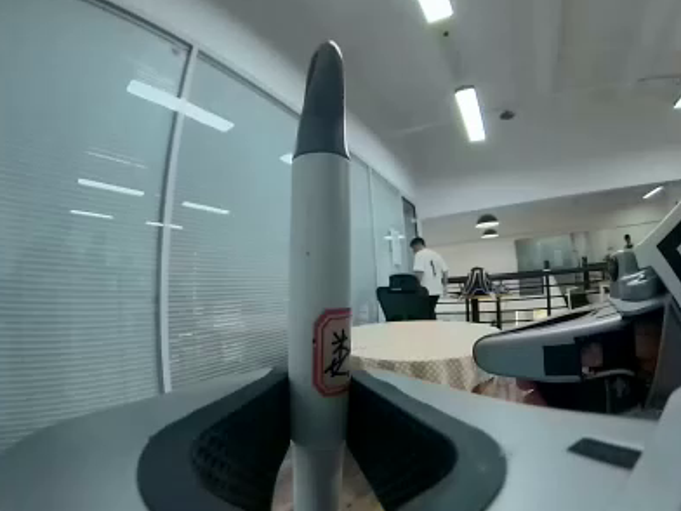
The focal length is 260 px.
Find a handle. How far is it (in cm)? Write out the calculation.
Location: (318, 306)
Edge pixels: (289, 333), (350, 334)
Size in the image = sqrt((350 - 289)^2 + (334 - 333)^2) = 61 px
True size ≈ 2.2 cm
Depth = focal length * true size / size in the image = 260 * 2.2 / 61 = 9.4 cm
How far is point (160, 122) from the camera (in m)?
1.08
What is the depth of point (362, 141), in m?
2.80
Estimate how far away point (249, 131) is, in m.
1.51
